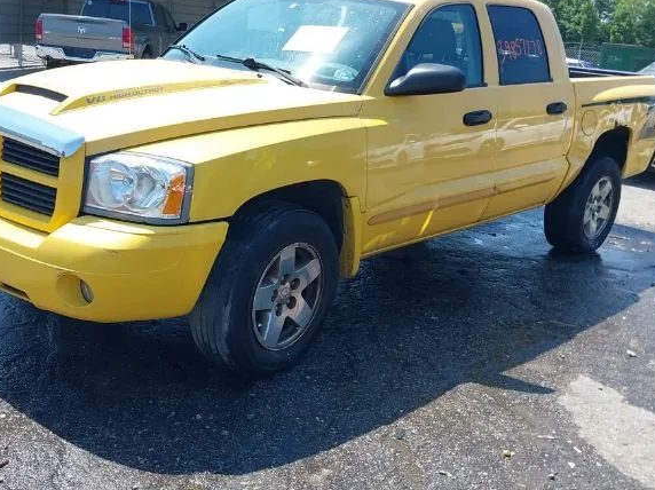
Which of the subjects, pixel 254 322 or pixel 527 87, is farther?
pixel 527 87

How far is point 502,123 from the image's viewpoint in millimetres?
5153

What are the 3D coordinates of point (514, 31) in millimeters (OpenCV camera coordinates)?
(1230, -1407, 5477)

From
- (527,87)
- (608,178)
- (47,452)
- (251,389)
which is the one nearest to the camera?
(47,452)

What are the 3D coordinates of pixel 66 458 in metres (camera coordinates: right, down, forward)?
(-1.02, 0.84, 3.22)

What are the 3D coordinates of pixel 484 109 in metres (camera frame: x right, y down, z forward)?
(0.94, -0.81, 4.98)

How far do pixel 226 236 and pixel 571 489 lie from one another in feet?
5.76

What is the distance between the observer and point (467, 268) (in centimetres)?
626

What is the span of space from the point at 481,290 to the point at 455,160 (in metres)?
1.31

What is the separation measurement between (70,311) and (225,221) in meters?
0.75

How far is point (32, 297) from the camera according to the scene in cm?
342

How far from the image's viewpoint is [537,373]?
4501 mm

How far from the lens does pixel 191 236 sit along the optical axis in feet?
11.1

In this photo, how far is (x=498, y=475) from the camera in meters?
3.48

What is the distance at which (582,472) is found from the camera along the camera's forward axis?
3.58 metres

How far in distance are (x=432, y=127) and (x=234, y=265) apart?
1.57 metres

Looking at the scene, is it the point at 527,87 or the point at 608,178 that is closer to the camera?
the point at 527,87

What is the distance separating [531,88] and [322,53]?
5.52ft

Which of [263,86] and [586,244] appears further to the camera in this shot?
[586,244]

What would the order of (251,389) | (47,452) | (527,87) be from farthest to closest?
(527,87), (251,389), (47,452)

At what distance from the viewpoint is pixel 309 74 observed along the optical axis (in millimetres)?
4387

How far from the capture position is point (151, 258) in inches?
129

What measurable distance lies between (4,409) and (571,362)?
2995 millimetres
